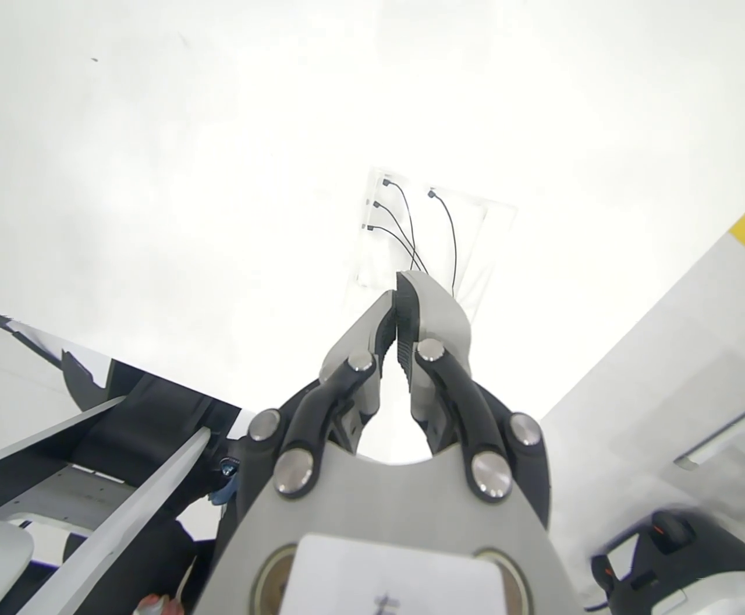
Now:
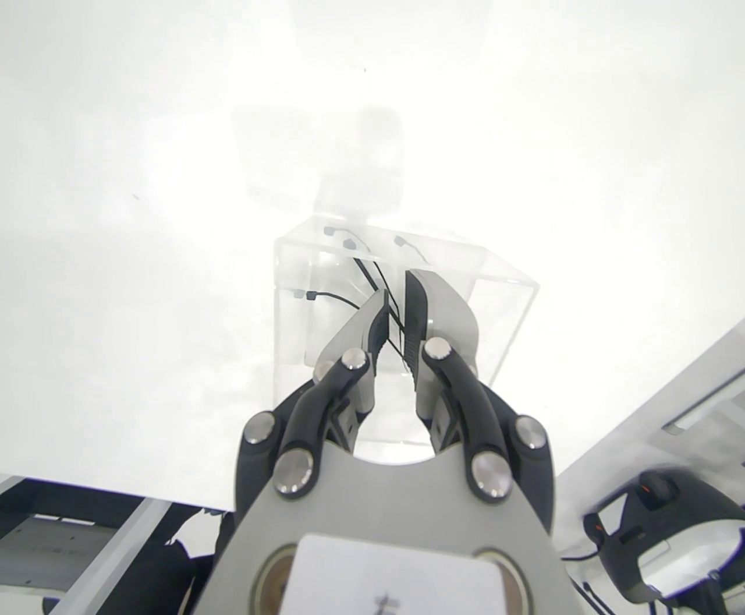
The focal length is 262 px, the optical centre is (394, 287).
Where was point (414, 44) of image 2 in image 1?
[446, 76]
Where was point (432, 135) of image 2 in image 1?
[453, 127]
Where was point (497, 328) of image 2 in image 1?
[493, 267]
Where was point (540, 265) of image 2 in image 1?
[523, 219]
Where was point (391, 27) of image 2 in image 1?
[434, 66]
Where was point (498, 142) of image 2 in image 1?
[494, 133]
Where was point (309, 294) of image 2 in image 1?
[368, 226]
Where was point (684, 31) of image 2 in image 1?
[607, 71]
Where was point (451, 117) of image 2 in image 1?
[465, 117]
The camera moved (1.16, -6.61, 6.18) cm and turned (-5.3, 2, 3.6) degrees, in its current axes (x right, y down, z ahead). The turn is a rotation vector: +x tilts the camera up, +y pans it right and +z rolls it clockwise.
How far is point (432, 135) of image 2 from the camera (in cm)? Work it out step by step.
In image 1: (453, 127)
Lens distortion: small
Corrected for the turn = (453, 127) rotated by (5.3, -2, -3.6) degrees = (435, 90)
Disparity in y = 90 - 135 = -45 px
Pixels from centre = 90 - 287 = -197 px
Depth = (focal length * move down - pixels from centre * move ahead) / disparity = (262 * (-6.61) - (-197) * 6.18) / (-45) = (-1731.82 - (-1217.46)) / (-45) = -514.36 / (-45) = 11.4 cm
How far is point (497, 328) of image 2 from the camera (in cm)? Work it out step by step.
In image 1: (493, 267)
Lens distortion: small
Corrected for the turn = (493, 267) rotated by (5.3, -2, -3.6) degrees = (482, 237)
Disparity in y = 237 - 328 = -91 px
Pixels from centre = 237 - 287 = -50 px
Depth = (focal length * move down - pixels from centre * move ahead) / disparity = (262 * (-6.61) - (-50) * 6.18) / (-91) = (-1731.82 - (-309)) / (-91) = -1422.82 / (-91) = 15.6 cm
